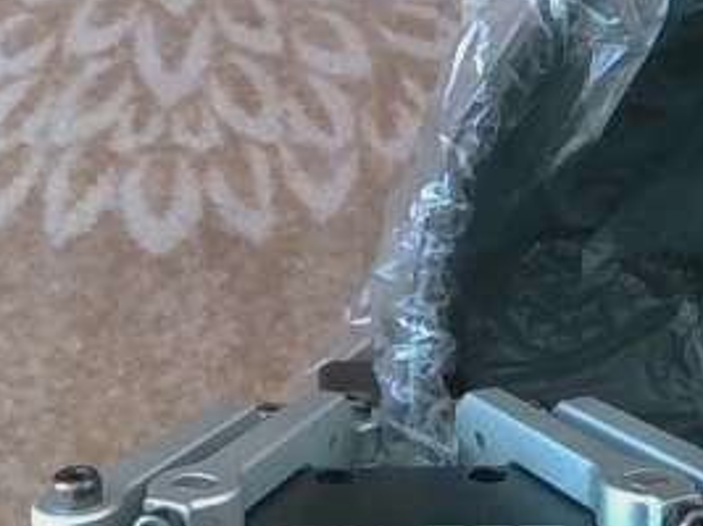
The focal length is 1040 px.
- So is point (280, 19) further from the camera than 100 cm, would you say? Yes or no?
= No
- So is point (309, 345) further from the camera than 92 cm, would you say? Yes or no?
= No
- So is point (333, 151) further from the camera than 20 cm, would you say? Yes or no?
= Yes
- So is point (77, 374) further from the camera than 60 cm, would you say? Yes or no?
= No
